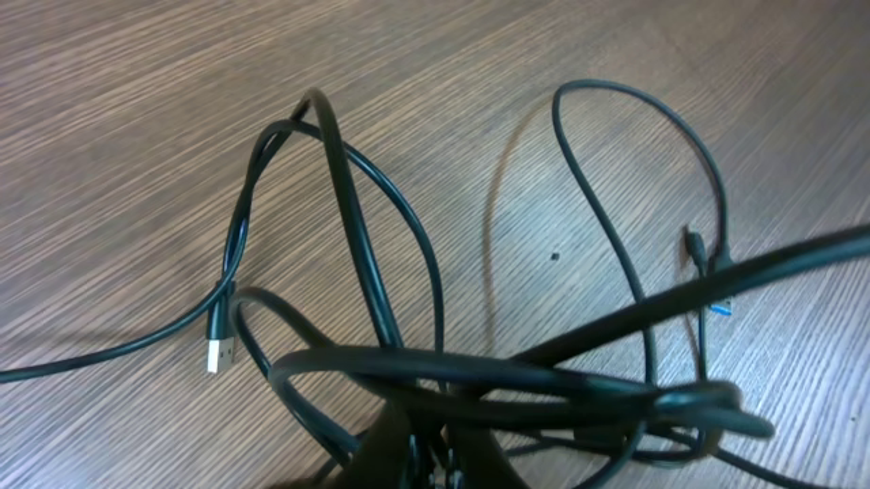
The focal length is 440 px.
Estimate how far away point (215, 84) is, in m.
0.211
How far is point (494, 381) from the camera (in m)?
0.083
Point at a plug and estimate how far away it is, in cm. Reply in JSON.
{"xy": [219, 332], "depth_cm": 17.3}
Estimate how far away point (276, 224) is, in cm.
19.9
